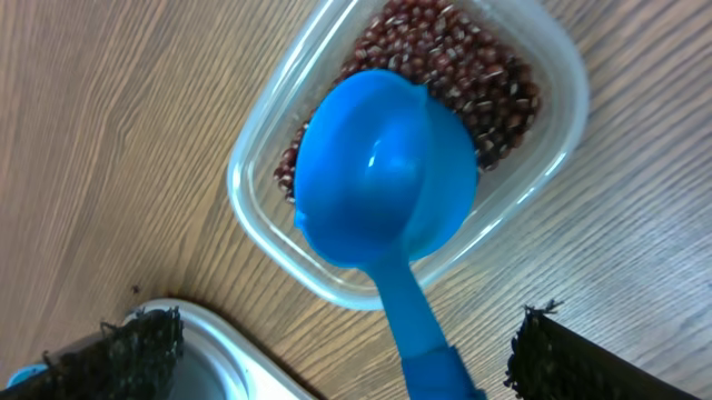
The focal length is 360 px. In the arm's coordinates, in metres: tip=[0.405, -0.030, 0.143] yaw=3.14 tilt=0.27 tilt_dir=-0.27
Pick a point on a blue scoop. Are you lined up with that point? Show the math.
Blue scoop: at (386, 177)
Going straight down, the gripper lands at: (402, 204)
Error right in the picture ≈ -0.009 m
Error up in the picture ≈ 0.011 m
Picture right, in the arm's axes = (cos(yaw), sin(yaw)) = (cos(3.14), sin(3.14)) = (-1.000, 0.002)
Picture up, in the arm's axes = (-sin(yaw), cos(yaw)) = (-0.002, -1.000)
Move = error right · picture right + error up · picture up = -0.009 · (-1.000, 0.002) + 0.011 · (-0.002, -1.000) = (0.009, -0.011) m
Goal = tip + move = (0.405, -0.030) + (0.009, -0.011) = (0.414, -0.041) m
Length of the move = √(0.009² + (-0.011)²) = 0.014 m
Lined up (within 0.02 m)? 0.014 < 0.02, so yes
